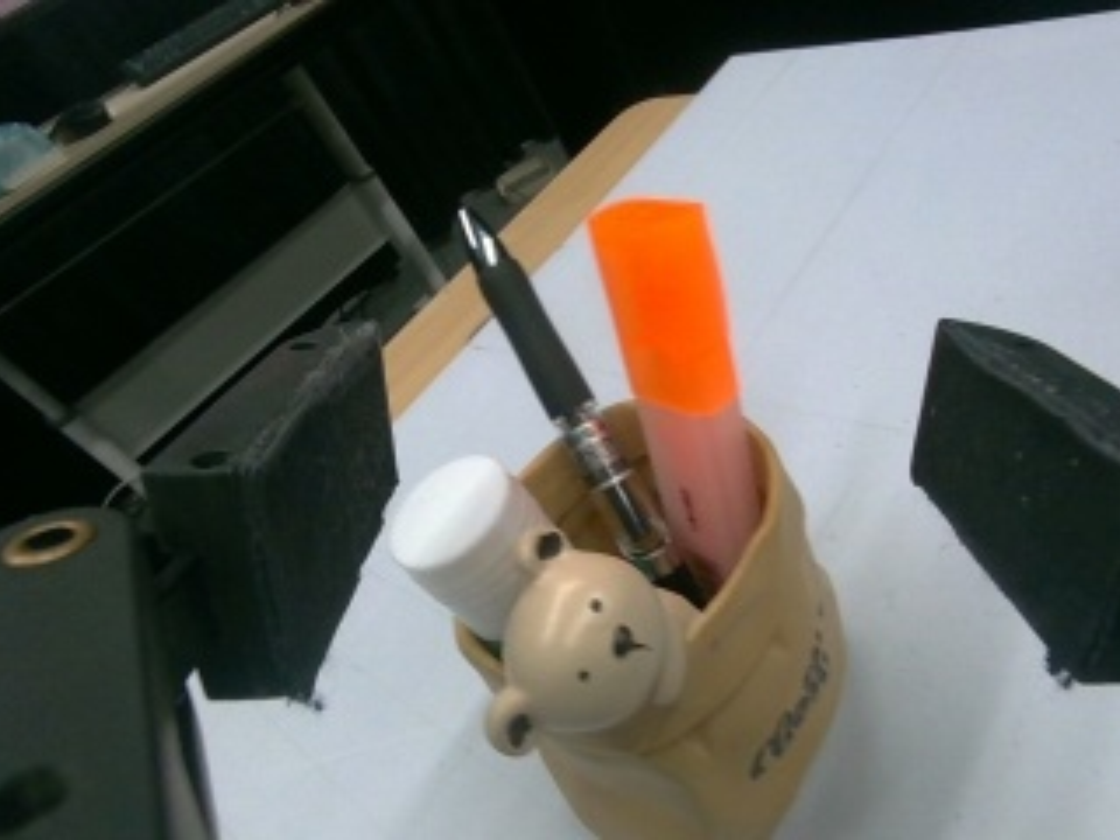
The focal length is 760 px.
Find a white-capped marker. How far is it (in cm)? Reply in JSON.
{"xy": [456, 526], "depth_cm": 13.0}
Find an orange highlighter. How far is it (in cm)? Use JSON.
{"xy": [680, 351], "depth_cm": 14.5}
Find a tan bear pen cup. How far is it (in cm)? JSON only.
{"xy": [715, 701], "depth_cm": 14.1}
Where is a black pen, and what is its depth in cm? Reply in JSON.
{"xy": [530, 334], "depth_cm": 17.5}
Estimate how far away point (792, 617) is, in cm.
15.5
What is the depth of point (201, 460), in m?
0.075
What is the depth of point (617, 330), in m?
0.153
